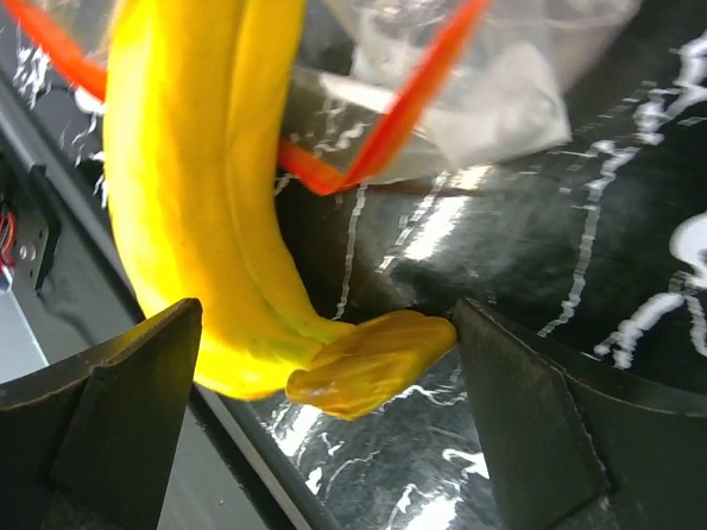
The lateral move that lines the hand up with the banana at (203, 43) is 0.037 meters left.
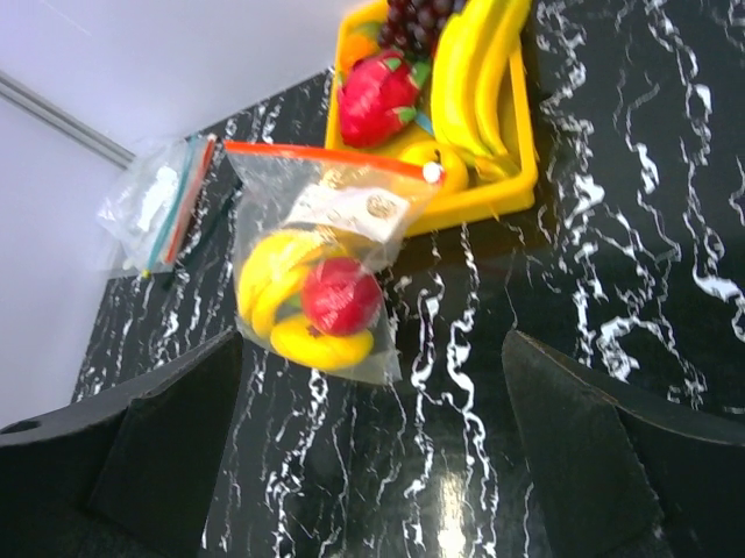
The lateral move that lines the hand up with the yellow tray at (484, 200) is 0.104 meters right.
